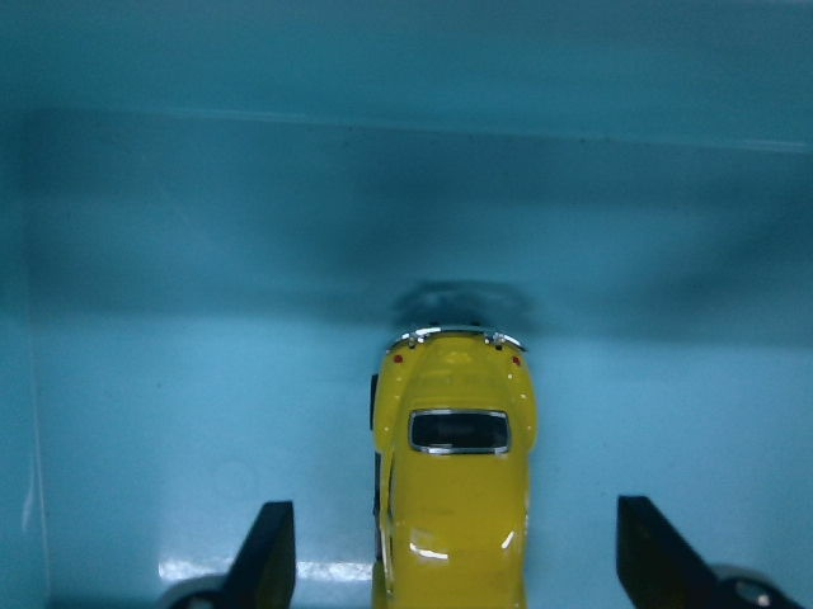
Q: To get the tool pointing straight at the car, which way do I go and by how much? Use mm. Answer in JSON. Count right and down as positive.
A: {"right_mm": -1, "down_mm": -34}
